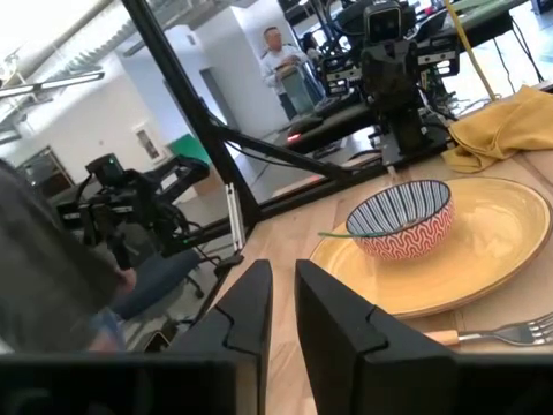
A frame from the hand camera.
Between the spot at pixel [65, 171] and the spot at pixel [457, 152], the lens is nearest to the spot at pixel [457, 152].
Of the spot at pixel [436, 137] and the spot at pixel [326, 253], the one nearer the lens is the spot at pixel [326, 253].
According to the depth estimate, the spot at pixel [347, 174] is 30 inches from the camera.
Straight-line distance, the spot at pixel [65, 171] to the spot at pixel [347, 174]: 200 inches.
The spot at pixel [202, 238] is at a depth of 33 inches.
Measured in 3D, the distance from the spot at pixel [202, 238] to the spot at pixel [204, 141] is 9 inches.
